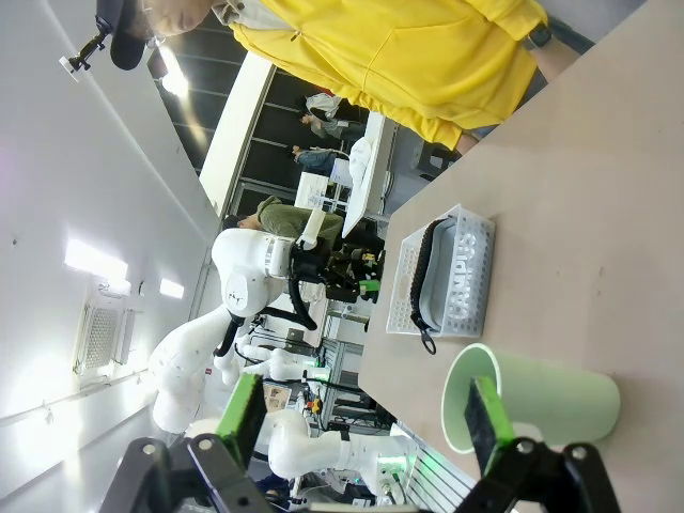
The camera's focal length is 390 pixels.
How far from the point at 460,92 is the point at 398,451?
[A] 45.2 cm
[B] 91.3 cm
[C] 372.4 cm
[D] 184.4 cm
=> [B]
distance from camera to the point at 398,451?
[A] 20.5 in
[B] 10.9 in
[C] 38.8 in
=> [C]
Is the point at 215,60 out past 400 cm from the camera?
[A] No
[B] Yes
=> [B]
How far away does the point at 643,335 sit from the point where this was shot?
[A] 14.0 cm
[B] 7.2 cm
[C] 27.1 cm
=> [C]
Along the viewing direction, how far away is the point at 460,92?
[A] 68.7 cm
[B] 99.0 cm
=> [A]
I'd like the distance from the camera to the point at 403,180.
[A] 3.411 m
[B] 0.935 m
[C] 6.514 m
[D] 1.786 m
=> [A]
